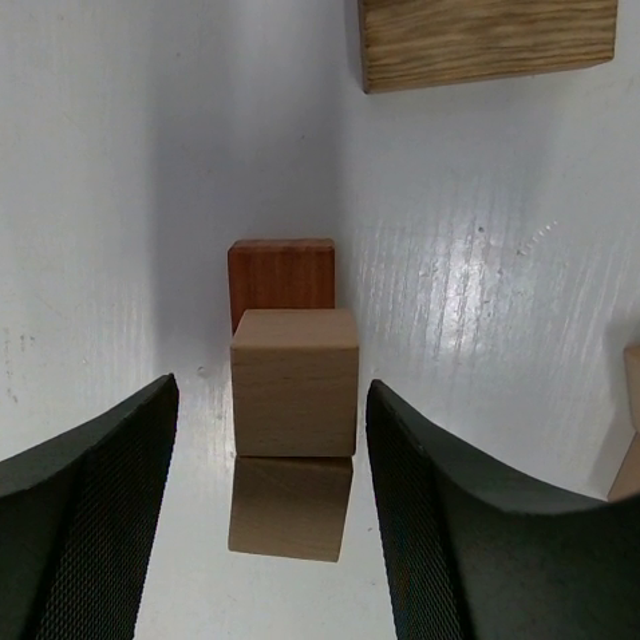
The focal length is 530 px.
Input: From this view, does the plain tan cube at pixel <293, 355> appear narrower than 1 centimeter?
Output: no
Input: If the dark brown block at pixel <275, 273> marks the destination, how far should the plain tan cube at pixel <293, 355> travel left/right, up/down and forward/back as the camera sees it?
Output: left: 0.5 centimeters, up: 2.1 centimeters, forward: 2.6 centimeters
